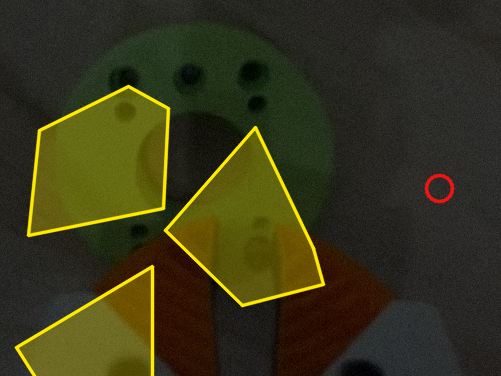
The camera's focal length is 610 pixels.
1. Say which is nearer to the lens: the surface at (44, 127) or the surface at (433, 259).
surface at (44, 127)
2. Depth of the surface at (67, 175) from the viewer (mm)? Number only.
185
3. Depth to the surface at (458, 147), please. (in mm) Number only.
213
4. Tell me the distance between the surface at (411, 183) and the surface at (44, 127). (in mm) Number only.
127
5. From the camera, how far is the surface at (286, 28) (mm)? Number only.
193
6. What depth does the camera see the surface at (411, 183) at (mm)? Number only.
216
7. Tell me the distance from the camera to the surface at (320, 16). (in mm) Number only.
193
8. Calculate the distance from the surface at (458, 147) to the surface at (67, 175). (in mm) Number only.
131
